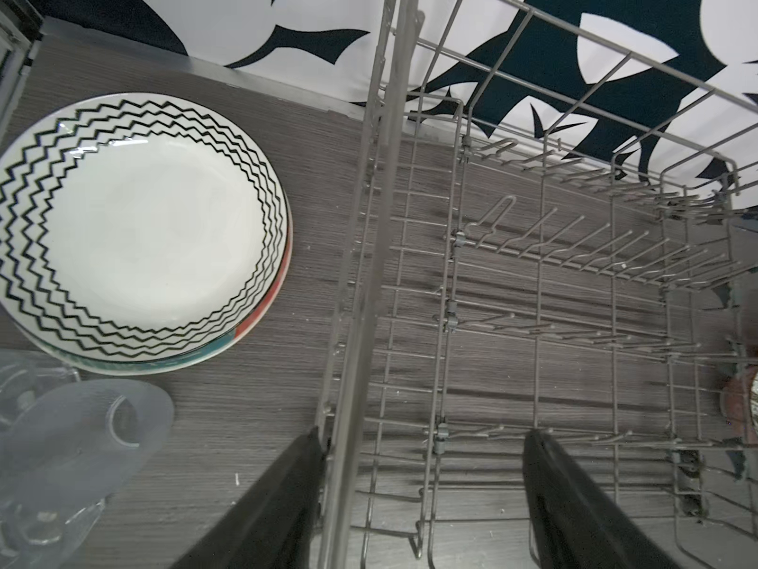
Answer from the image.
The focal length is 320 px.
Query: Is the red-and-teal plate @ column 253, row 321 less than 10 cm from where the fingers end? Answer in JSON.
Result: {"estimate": false}
